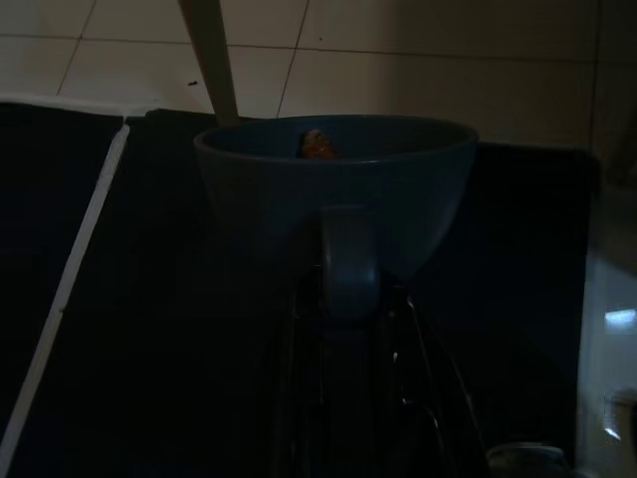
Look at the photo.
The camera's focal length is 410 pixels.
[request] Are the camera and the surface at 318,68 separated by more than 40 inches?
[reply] nope
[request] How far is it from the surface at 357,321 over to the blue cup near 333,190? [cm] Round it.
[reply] Best guess: 4 centimeters.
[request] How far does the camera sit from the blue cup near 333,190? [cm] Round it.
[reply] The camera is 11 centimeters from the blue cup near 333,190.
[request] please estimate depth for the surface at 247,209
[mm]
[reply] That's 126 millimeters.
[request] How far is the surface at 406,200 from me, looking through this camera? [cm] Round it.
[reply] That's 12 centimeters.
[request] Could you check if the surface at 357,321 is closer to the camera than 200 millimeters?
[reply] yep
